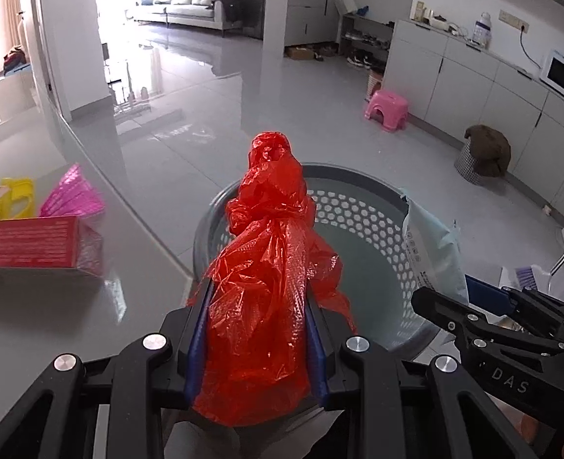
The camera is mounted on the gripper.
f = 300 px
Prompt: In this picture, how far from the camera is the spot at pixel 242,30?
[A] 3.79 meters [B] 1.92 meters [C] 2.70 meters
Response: A

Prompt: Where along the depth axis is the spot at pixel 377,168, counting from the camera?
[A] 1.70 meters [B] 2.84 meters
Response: A

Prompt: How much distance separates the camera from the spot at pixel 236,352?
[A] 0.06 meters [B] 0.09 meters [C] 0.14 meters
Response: B

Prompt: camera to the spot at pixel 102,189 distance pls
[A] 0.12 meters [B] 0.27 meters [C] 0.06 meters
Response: B

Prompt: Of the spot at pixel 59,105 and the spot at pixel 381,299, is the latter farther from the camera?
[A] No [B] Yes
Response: A

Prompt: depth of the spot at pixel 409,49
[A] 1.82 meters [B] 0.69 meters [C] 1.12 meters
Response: A

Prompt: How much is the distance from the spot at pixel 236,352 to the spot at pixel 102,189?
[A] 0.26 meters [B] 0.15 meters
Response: A

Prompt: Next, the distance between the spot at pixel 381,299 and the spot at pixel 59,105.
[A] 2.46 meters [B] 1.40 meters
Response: A

